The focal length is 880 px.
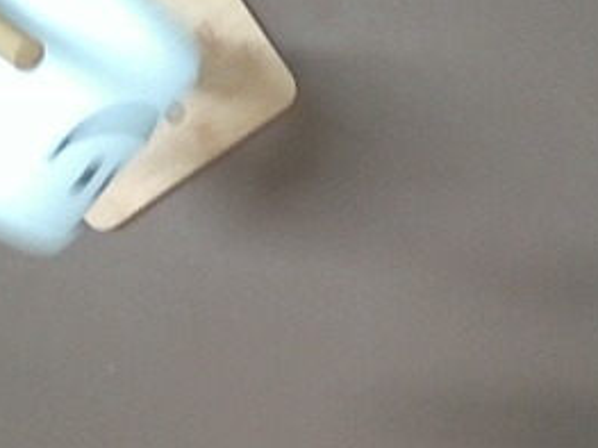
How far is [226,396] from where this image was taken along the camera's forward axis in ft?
1.911

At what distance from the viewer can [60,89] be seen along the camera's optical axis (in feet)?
0.956

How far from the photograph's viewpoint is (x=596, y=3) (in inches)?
21.61

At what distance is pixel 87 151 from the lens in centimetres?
30.7

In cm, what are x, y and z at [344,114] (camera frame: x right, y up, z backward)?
(3.0, 6.8, -56.9)

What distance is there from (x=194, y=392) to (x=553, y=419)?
23.8 centimetres

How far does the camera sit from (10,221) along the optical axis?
0.308m

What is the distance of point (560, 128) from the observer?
0.553 m

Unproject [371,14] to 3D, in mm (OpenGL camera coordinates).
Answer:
(46, 130, -565)

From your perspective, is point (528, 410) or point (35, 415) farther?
point (35, 415)

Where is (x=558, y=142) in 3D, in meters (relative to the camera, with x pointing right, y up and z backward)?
(0.164, 0.051, -0.554)

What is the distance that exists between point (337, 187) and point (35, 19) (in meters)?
0.304

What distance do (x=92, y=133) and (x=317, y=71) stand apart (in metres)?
0.287

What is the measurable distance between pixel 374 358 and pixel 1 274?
0.253 meters

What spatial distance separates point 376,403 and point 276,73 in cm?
22.1

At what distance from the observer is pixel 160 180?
573mm

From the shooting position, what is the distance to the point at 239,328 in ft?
1.904

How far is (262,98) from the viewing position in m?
0.566

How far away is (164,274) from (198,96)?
0.381 ft
